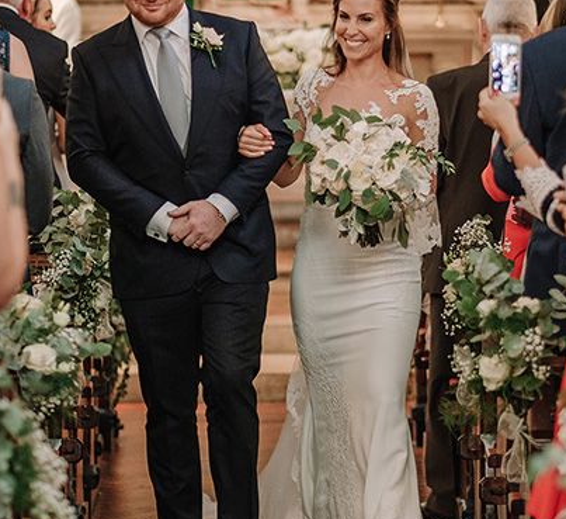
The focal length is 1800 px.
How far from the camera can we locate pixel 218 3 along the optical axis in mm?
14049

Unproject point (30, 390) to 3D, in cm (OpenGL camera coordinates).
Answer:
(-61, -31, -436)

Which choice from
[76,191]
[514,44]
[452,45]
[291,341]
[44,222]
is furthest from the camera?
[452,45]

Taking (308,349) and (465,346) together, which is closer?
(465,346)

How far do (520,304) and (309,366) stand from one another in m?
1.48

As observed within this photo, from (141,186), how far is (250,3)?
28.3ft

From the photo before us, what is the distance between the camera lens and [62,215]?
6940 millimetres

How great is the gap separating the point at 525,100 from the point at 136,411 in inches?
192

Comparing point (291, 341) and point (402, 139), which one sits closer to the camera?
point (402, 139)

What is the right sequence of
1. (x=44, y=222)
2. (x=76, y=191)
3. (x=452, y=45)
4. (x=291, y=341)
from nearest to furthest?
(x=44, y=222), (x=76, y=191), (x=291, y=341), (x=452, y=45)

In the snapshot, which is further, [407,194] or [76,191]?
[76,191]

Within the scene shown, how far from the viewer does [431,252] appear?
6465 mm

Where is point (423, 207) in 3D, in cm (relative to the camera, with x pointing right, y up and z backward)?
(46, 17, -589)

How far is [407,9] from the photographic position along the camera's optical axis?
14.2m

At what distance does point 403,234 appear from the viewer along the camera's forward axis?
582cm

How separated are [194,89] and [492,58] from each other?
1.49 meters

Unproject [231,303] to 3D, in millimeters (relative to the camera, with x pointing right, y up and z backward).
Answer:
(-161, -135, -5595)

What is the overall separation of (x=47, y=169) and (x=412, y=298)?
143 cm

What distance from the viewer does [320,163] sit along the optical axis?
18.8ft

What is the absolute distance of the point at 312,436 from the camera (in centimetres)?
610

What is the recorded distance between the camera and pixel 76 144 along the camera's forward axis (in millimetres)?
5669

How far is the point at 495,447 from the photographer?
209 inches

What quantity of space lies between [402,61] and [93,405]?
78.5 inches
